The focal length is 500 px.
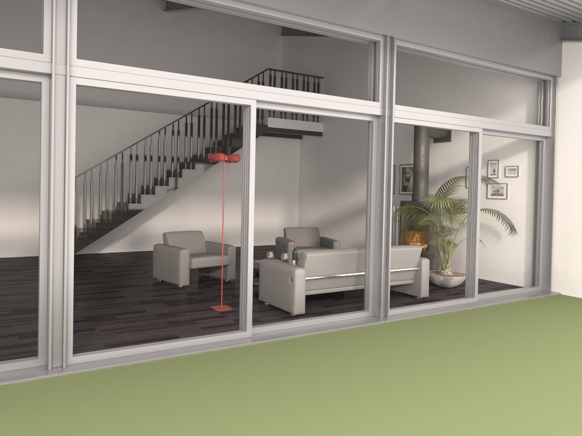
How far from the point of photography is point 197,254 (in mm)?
7384

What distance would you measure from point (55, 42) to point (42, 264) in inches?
65.6

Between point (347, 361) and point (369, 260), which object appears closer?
point (347, 361)

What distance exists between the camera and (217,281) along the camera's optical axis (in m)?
7.53

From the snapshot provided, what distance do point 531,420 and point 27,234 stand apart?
9.30m

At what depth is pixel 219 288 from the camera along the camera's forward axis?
703cm

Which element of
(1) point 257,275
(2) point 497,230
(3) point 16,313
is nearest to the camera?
(3) point 16,313

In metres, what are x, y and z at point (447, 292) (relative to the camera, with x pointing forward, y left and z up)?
(7.04, -2.18, -1.32)

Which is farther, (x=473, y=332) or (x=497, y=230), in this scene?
(x=497, y=230)

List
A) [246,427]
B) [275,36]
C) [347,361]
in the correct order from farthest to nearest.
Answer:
[275,36] > [347,361] > [246,427]

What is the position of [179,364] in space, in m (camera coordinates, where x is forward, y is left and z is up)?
(3.97, 0.88, -1.31)

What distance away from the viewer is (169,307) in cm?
584

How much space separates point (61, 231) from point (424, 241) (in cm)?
622

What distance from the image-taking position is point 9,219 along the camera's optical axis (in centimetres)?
951

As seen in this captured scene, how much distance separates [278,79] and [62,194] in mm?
10478

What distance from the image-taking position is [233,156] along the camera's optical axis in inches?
224

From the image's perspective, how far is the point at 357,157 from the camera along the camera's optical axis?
10.9 metres

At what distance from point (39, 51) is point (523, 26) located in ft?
30.4

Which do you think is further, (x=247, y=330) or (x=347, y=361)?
(x=247, y=330)

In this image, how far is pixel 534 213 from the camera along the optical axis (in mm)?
7347

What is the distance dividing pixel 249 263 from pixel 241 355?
841 millimetres

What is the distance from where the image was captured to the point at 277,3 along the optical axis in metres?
4.66

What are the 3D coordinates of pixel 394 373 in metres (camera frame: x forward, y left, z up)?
(3.87, -0.80, -1.35)
